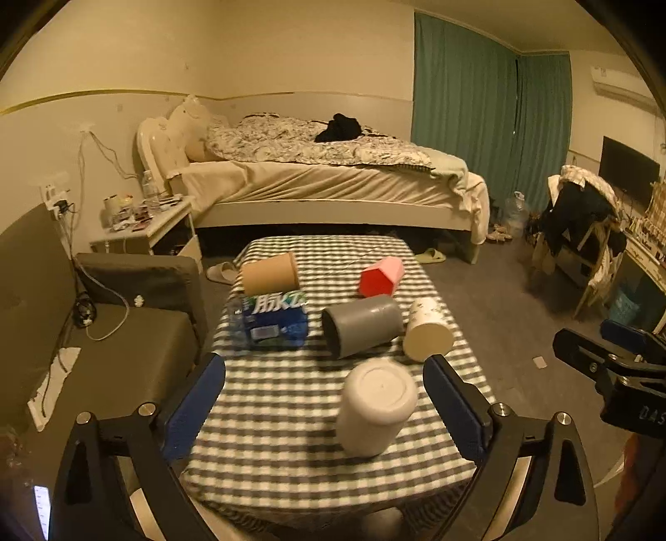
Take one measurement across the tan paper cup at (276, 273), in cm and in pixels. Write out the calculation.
Real size ~ 8.6 cm
Opposite edges: (242, 280), (297, 270)
Size in pixels = sqrt((297 - 242)**2 + (280 - 270)**2) = 56 px
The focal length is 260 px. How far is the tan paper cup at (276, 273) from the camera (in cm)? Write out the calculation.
Distance = focal length * real size / size in pixels = 260 * 8.6 / 56 = 39.9 cm
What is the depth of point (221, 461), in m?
0.214
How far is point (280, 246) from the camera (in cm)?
59.8
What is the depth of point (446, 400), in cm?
8.5
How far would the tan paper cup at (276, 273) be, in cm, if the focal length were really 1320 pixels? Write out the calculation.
Distance = focal length * real size / size in pixels = 1320 * 8.6 / 56 = 202.7 cm
